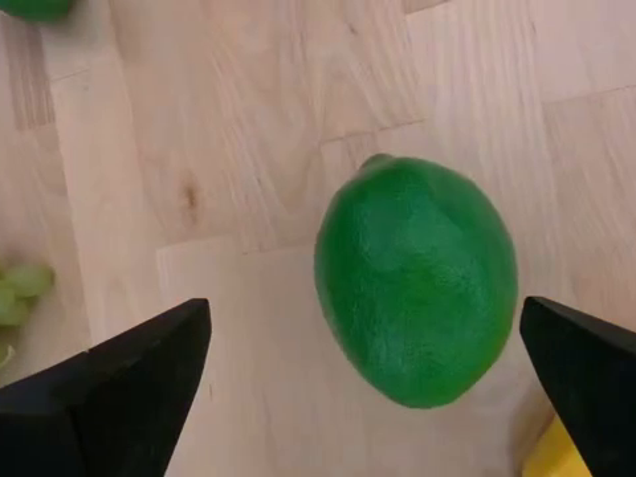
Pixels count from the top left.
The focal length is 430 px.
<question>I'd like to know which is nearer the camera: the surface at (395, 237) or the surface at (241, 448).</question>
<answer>surface at (395, 237)</answer>
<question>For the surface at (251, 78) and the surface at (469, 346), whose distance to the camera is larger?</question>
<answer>surface at (251, 78)</answer>
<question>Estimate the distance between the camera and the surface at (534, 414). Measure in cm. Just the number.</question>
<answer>16.9</answer>
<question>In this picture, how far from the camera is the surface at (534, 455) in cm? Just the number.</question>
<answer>16.4</answer>
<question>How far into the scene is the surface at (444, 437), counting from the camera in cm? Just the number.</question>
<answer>17.8</answer>
